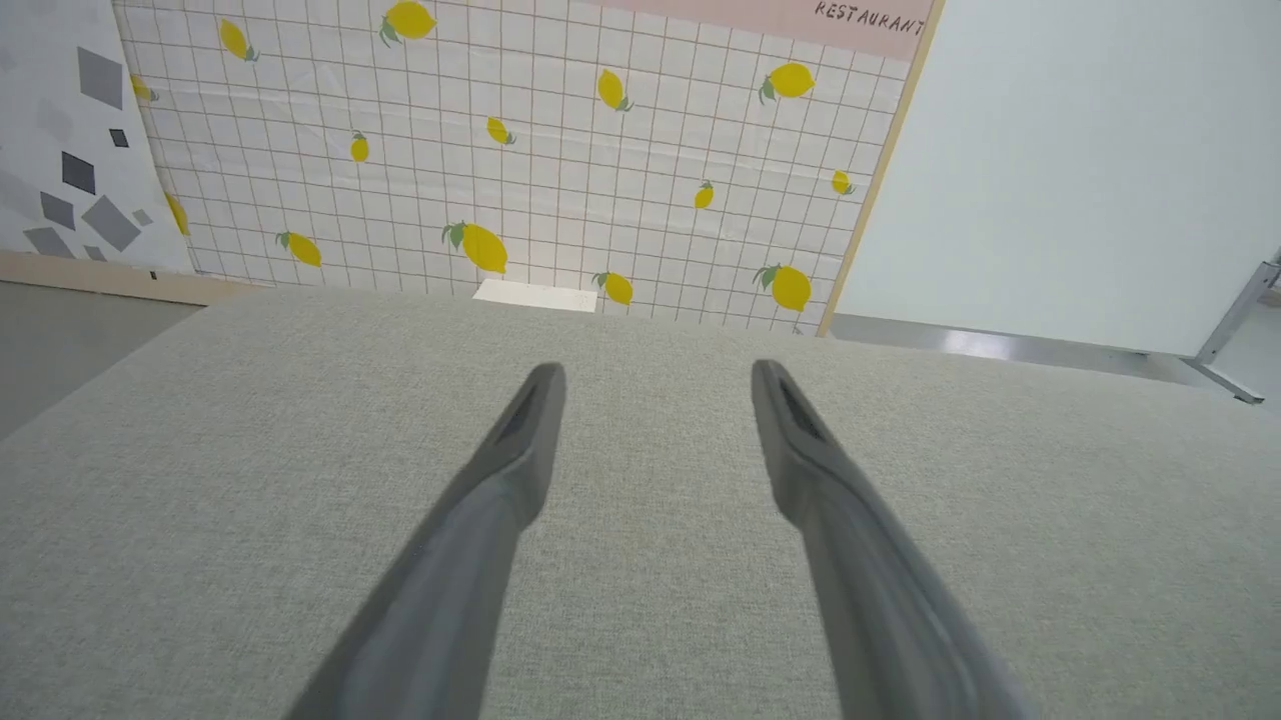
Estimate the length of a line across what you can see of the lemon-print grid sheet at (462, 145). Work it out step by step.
True size ≈ 124.1 cm
Opposite edges: (143, 116), (868, 184)
Apparent size = √((868 − 143)² + (184 − 116)²) = 728 px
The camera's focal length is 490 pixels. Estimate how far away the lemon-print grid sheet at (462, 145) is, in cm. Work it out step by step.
Depth = focal length × true size / apparent size = 490 × 124.1 / 728 = 83.5 cm
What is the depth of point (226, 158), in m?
0.83
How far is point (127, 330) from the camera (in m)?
0.91
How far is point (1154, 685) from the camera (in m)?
0.20
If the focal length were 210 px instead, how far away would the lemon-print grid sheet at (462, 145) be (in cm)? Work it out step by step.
Depth = focal length × true size / apparent size = 210 × 124.1 / 728 = 35.8 cm
